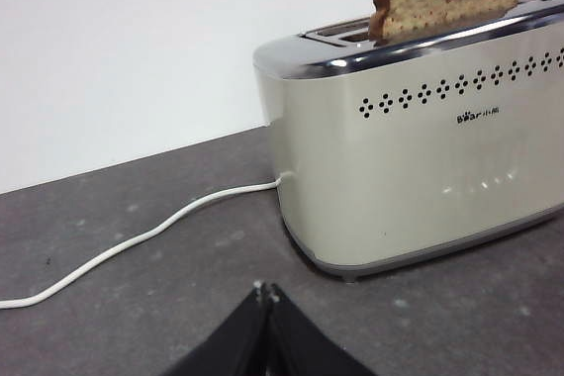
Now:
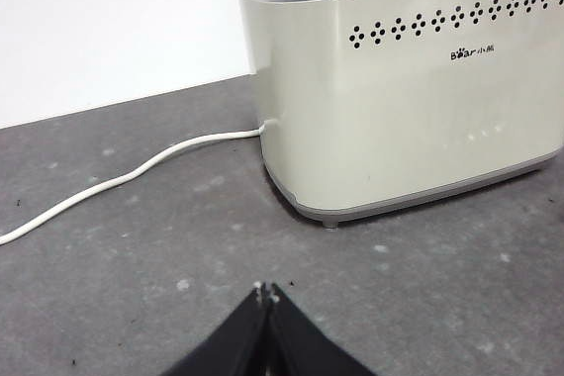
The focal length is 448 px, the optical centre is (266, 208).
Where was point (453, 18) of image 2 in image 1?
[457, 86]
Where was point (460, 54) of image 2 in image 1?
[466, 117]
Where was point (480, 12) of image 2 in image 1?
[483, 79]
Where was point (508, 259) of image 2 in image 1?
[528, 312]
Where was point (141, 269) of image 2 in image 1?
[167, 328]
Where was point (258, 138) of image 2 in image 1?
[275, 190]
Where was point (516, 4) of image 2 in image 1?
[517, 69]
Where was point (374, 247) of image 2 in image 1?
[394, 302]
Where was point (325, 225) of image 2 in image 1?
[344, 279]
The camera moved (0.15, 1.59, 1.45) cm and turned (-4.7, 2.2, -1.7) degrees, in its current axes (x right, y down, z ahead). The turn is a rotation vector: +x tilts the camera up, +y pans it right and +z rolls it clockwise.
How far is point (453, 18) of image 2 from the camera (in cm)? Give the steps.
In image 1: (457, 86)
Lens distortion: small
Without the rotation = (457, 86) rotated by (4.7, -2.2, 1.7) degrees = (446, 53)
Shift in y = 53 - 18 = 35 px
Pixels from centre = 53 - 208 = -155 px
Depth = (focal length × move down - pixels from centre × move ahead) / shift = (448 × 1.59 - (-155) × 1.45) / 35 = (712.32 - (-224.75)) / 35 = 937.07 / 35 = 26.8 cm
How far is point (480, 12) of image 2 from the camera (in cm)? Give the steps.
In image 1: (483, 79)
Lens distortion: small
Without the rotation = (483, 79) rotated by (4.7, -2.2, 1.7) degrees = (472, 47)
Shift in y = 47 - 12 = 35 px
Pixels from centre = 47 - 208 = -161 px
Depth = (focal length × move down - pixels from centre × move ahead) / shift = (448 × 1.59 - (-161) × 1.45) / 35 = (712.32 - (-233.45)) / 35 = 945.77 / 35 = 27.0 cm
